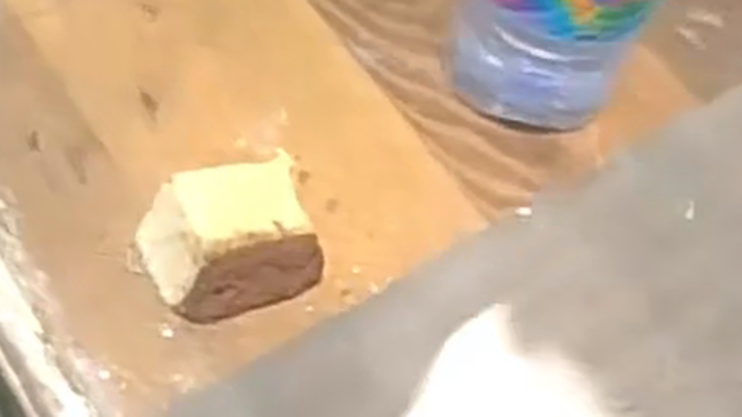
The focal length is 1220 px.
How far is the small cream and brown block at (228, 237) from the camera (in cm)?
44.7
